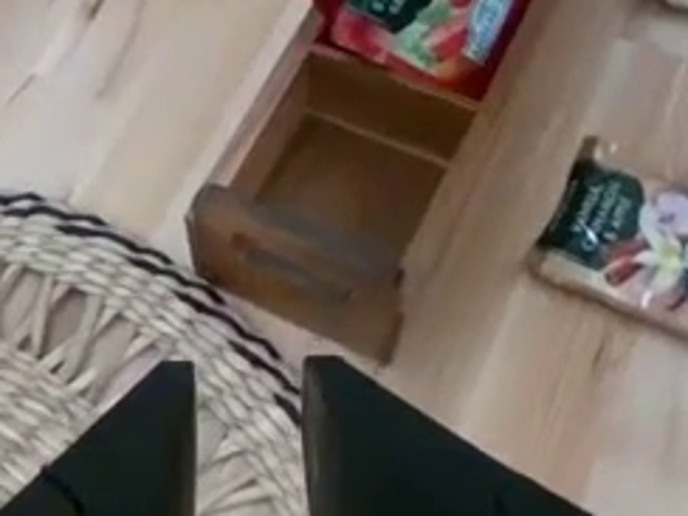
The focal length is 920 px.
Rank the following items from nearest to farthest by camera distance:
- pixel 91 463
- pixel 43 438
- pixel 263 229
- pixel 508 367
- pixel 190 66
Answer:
pixel 91 463 → pixel 263 229 → pixel 43 438 → pixel 508 367 → pixel 190 66

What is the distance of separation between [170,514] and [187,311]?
264mm

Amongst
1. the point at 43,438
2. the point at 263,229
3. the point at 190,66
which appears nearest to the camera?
the point at 263,229

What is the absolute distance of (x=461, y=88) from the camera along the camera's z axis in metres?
0.345

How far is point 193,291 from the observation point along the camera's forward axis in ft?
1.100

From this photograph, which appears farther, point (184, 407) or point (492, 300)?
point (492, 300)

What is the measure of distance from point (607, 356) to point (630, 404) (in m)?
0.018

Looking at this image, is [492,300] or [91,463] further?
[492,300]

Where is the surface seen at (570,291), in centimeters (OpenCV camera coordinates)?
(7.9, 1.2, 35.0)

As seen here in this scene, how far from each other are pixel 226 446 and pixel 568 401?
0.117 meters

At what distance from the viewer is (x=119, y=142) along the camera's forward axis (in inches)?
14.55

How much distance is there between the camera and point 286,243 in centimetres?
28.7

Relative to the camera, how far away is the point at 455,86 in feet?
1.126

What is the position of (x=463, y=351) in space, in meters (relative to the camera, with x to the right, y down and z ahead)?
(0.040, 0.033, 0.338)

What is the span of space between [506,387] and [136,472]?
27.1 cm

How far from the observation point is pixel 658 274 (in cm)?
34.9

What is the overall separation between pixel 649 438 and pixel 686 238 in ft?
0.249

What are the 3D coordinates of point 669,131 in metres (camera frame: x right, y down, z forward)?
(0.124, -0.050, 0.384)

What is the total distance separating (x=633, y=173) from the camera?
1.216 feet

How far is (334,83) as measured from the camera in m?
0.342

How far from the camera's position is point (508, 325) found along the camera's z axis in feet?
1.126

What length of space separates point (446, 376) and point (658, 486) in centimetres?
7.4
